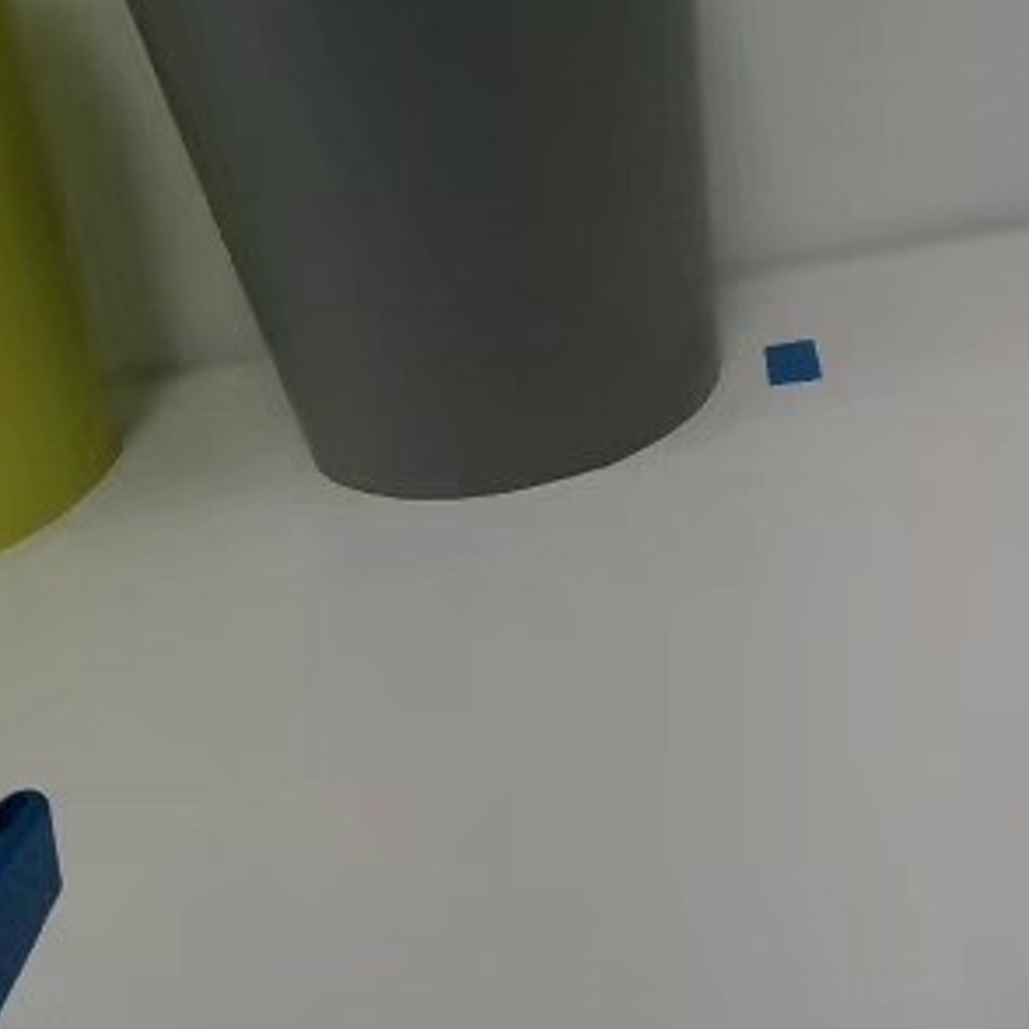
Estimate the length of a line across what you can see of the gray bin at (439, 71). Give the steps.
Real size ≈ 16.4 cm
Edges: (192, 158), (693, 58)
Size in the image = √((693 − 192)² + (158 − 58)²) = 511 px
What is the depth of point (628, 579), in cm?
39.3
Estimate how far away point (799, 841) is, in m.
0.285
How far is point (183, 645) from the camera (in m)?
0.407
